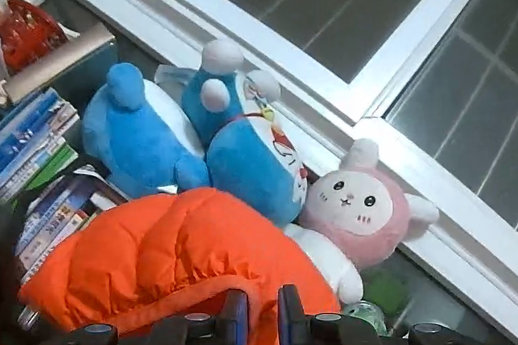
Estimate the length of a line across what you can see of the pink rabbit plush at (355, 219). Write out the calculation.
Actual size ≈ 14.9 cm
Edges: (316, 181), (390, 254)
Apparent size = sqrt((390 - 316)^2 + (254 - 181)^2) = 104 px
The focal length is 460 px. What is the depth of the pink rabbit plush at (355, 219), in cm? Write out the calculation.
Depth = focal length * actual size / apparent size = 460 * 14.9 / 104 = 65.9 cm
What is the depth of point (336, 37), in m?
0.92
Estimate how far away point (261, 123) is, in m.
0.58
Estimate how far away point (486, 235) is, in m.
0.70
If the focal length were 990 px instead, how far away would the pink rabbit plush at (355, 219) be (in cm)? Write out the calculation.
Depth = focal length * actual size / apparent size = 990 * 14.9 / 104 = 141.8 cm
